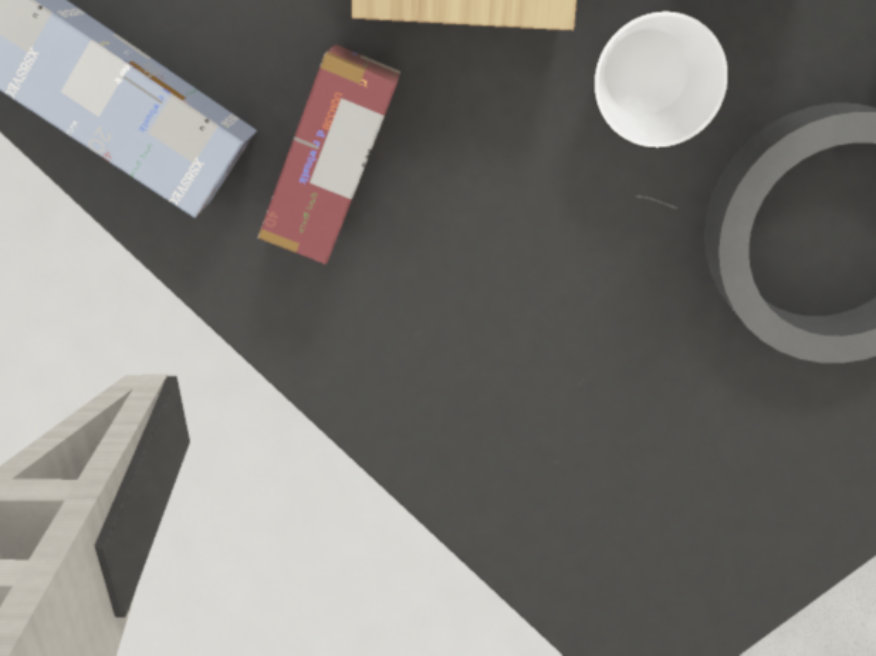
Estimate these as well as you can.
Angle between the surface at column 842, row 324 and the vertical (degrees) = 0
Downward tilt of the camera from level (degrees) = 70
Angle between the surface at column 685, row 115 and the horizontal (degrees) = 77
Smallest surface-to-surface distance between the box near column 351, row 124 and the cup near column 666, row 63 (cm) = 6.9
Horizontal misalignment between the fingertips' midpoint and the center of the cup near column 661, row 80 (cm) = 6.2
